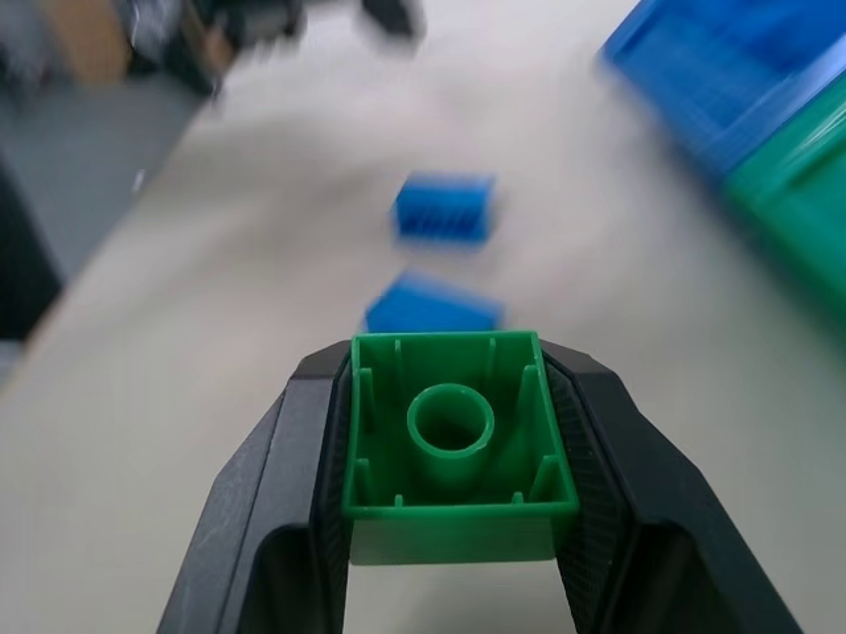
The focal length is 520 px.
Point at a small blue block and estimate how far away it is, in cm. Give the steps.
Location: (439, 205)
Opposite edges: (396, 203), (488, 209)
Span in the image = sqrt((488 - 396)^2 + (209 - 203)^2) = 92 px
Actual span ≈ 3.4 cm
Distance = focal length * actual span / span in the image = 520 * 3.4 / 92 = 19.2 cm
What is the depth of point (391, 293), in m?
0.157
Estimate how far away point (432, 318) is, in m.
0.149
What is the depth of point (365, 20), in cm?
22.8
